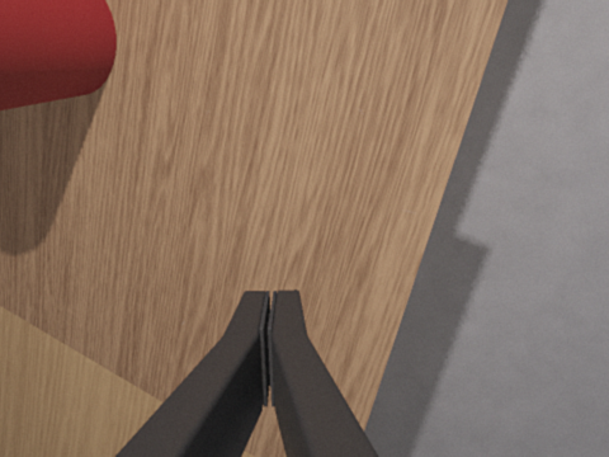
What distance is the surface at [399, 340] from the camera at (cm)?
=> 98.2 centimeters
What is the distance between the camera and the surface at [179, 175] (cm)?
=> 29.2 centimeters
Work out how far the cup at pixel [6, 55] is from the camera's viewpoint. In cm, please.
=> 23.0 centimeters
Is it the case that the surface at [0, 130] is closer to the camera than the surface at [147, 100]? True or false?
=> false
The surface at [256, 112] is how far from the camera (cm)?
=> 26.1 centimeters
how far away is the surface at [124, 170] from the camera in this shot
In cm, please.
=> 30.9 centimeters
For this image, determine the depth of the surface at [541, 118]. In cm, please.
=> 79.2 centimeters
